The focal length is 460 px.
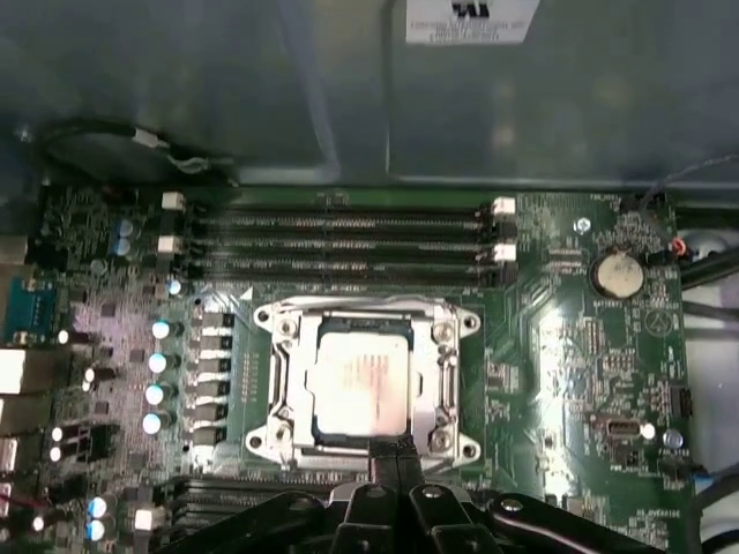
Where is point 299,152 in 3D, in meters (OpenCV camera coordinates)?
(-0.028, -0.053, 0.187)

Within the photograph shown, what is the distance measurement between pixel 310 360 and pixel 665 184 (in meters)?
0.18

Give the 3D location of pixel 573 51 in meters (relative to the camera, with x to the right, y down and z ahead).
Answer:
(0.055, -0.061, 0.120)

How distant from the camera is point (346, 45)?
0.12m

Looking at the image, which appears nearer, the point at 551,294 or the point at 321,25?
the point at 321,25

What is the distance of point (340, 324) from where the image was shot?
8.06 inches

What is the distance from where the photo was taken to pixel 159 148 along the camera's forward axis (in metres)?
0.19

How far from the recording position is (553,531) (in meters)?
0.10

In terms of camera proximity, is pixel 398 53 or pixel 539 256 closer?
pixel 398 53

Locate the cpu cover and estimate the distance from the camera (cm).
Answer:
[441, 381], 19.8 cm

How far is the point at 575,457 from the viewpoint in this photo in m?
0.20

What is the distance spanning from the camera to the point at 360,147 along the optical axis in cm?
18.1

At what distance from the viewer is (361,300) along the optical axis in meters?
0.21

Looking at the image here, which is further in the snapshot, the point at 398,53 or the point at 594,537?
the point at 398,53

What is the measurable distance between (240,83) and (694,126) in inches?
6.05

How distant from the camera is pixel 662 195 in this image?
0.20 m

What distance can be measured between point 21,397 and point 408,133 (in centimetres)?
19.2

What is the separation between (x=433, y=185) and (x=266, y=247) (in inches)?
3.28
